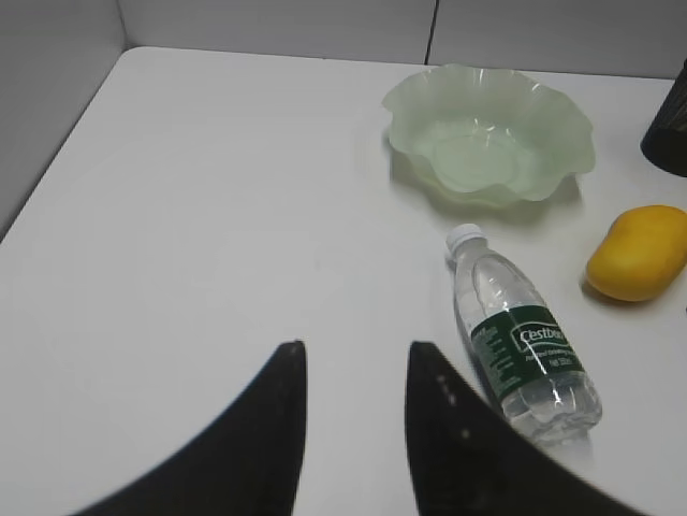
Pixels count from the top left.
Prompt: The bottle at (542, 387) width? Tell me briefly.
Response: About 5.9 cm.

Prompt: The bottle at (542, 387): how long? Tell me briefly.
Response: Maybe 18.1 cm.

Prompt: What's the distance from my viewpoint to the mango? Tell me briefly.
Response: 41.9 cm or so.

Prompt: The mango at (640, 257) is how far from the bottle at (542, 387)? Tell me briefly.
Response: Somewhere around 15.3 cm.

Prompt: Find which of the white cap and the bottle at (542, 387) lies farther from the camera. Answer in a sentence.
Response: The white cap is the more distant one.

